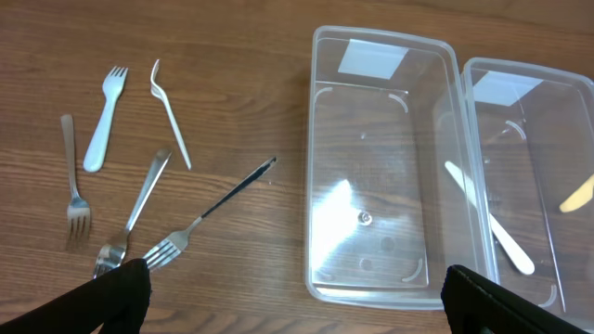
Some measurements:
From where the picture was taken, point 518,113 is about 0.48 m away.
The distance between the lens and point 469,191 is 0.33 m.
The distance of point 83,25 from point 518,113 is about 0.68 m.
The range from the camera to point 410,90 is 0.46 m.
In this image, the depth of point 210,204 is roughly 0.38 m.
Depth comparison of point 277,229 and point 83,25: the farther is point 83,25.
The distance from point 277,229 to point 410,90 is 0.29 m.
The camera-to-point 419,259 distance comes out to 0.39 m.
